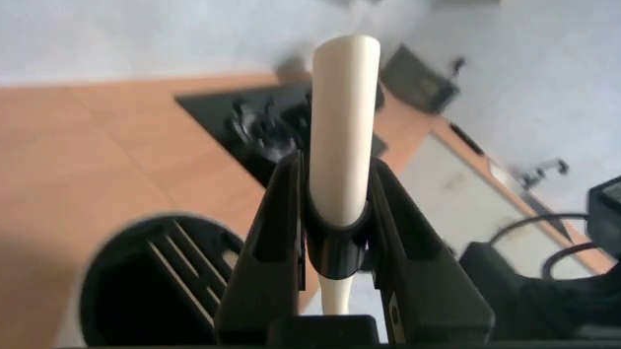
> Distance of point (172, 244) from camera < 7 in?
No
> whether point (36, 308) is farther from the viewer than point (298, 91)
No
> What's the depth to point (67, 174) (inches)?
17.7 in
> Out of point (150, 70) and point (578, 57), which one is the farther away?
Point (578, 57)
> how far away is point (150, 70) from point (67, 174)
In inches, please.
12.7 in
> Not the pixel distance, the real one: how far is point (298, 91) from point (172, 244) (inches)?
32.8 in
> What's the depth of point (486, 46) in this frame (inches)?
74.6 in
